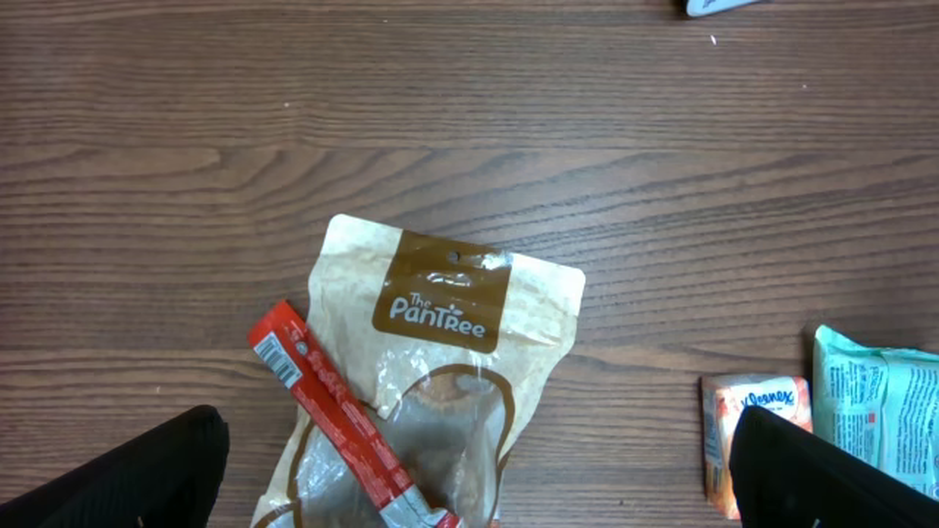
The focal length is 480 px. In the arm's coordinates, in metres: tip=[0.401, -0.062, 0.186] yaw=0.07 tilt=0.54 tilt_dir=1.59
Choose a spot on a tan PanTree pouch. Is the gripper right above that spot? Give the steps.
Tan PanTree pouch: at (442, 320)
Where the gripper would land: (460, 354)
Gap right in the image ≈ -0.011 m
Gap up in the image ≈ 0.018 m
Image right, in the arm's axes = (cos(yaw), sin(yaw)) = (cos(0.07), sin(0.07)) = (0.998, 0.070)
Image up, in the arm's axes = (-sin(yaw), cos(yaw)) = (-0.070, 0.998)
Move = gap right × image right + gap up × image up = -0.011 × (0.998, 0.070) + 0.018 × (-0.070, 0.998) = (-0.012, 0.017) m
Goal = tip + move = (0.401, -0.062) + (-0.012, 0.017) = (0.389, -0.045) m
Distance to move = √((-0.012)² + 0.017²) = 0.021 m
Lined up (within 0.02 m)? 0.021 ≥ 0.02, so no
